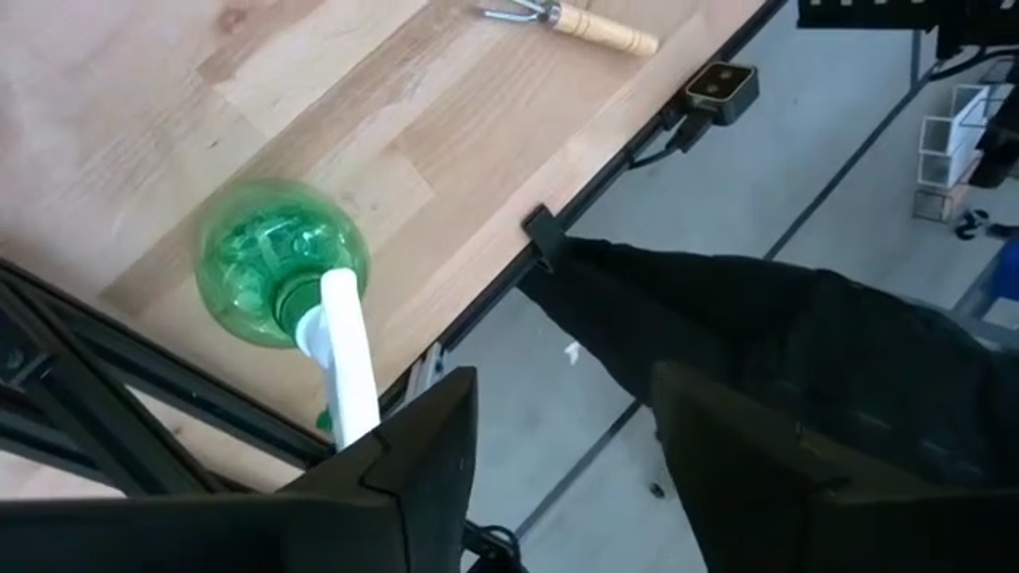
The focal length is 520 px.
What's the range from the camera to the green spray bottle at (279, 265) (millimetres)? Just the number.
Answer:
245
